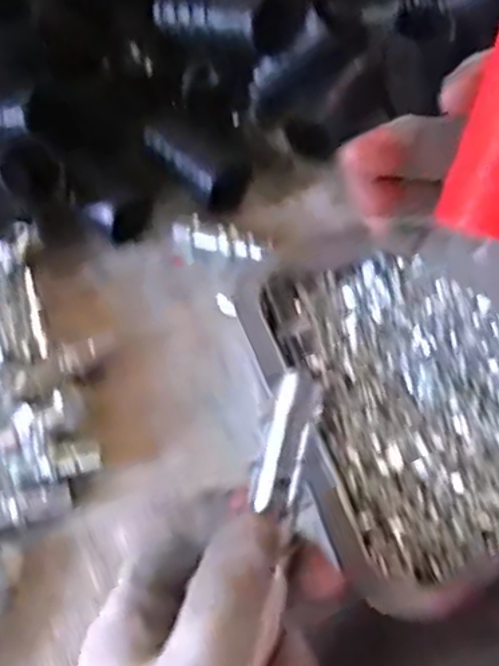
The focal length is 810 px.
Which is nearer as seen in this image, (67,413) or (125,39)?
(67,413)

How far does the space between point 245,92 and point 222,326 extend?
0.484ft

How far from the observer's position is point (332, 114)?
0.473m

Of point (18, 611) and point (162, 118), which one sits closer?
point (18, 611)

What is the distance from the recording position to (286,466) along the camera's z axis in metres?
0.268

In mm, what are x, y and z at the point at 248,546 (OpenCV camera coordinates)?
(0, 65, 248)

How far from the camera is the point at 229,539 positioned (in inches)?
9.88

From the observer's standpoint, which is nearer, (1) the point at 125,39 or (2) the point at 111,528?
(2) the point at 111,528

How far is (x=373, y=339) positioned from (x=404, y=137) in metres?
0.132

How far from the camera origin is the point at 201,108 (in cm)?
47.0

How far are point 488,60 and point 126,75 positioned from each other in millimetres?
266

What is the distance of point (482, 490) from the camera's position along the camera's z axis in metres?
0.350

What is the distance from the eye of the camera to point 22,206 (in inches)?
17.35

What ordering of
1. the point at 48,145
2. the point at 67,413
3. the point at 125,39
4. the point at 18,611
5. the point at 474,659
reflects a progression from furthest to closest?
the point at 474,659
the point at 125,39
the point at 48,145
the point at 67,413
the point at 18,611

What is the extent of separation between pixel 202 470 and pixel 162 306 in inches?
3.72

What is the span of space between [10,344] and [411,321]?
7.47 inches

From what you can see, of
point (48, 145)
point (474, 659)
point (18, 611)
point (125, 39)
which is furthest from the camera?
point (474, 659)

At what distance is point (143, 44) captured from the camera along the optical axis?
47.8cm

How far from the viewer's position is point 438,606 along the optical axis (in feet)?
1.036

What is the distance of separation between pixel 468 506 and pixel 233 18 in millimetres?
278

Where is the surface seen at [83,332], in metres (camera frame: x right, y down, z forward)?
(-0.084, 0.000, 0.413)

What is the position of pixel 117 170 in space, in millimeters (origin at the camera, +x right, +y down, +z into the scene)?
(-75, -92, 462)

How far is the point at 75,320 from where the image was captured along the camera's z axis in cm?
41.8
